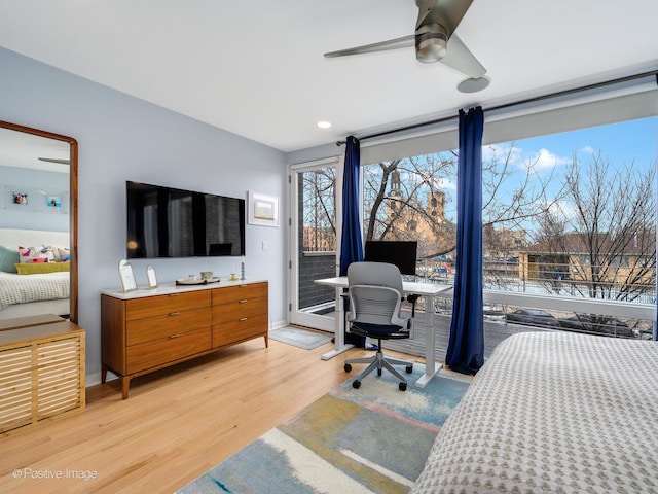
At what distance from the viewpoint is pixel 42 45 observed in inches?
82.6

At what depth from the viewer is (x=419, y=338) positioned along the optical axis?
136 inches

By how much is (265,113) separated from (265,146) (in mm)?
1032

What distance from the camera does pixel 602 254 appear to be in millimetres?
2639

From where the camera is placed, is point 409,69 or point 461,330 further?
point 461,330

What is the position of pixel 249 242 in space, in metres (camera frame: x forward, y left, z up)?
(3.96, 1.00, 0.06)

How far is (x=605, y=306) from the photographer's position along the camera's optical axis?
8.36ft

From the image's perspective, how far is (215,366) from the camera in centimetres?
300

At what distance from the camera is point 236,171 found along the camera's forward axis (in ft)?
12.4

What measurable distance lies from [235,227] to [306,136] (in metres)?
1.39

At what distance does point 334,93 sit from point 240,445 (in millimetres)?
2723

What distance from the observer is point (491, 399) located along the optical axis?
38.1 inches

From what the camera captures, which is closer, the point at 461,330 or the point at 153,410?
the point at 153,410

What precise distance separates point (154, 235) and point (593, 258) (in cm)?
381

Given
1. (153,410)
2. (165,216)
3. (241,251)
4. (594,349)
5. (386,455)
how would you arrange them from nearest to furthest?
(594,349)
(386,455)
(153,410)
(165,216)
(241,251)

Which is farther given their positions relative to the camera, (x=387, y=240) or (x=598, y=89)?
(x=387, y=240)

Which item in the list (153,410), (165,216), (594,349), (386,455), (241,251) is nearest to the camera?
(594,349)

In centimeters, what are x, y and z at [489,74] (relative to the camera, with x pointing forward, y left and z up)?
(246, -125, 134)

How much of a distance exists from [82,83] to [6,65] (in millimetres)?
433

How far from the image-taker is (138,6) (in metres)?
1.75

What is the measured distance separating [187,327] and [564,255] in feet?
11.1

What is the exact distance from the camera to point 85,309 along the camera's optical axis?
101 inches

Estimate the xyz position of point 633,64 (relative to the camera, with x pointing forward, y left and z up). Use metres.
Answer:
(2.31, -2.23, 1.33)
